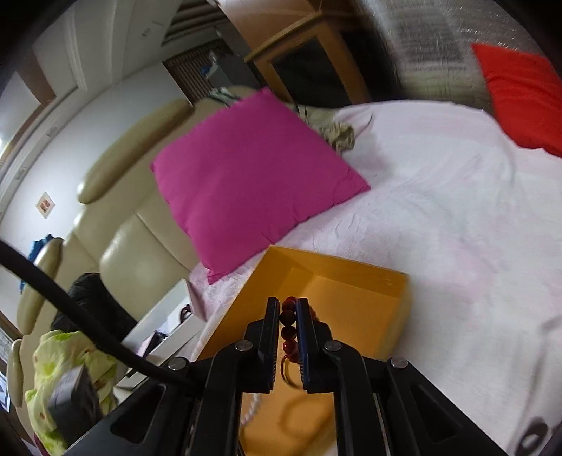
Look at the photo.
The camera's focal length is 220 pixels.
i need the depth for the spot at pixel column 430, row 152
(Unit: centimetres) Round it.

34

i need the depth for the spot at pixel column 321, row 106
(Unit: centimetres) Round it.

75

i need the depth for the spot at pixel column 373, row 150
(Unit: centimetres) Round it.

44

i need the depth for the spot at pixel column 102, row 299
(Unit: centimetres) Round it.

47

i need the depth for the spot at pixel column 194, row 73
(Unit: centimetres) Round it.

306

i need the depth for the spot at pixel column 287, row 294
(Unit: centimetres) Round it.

31

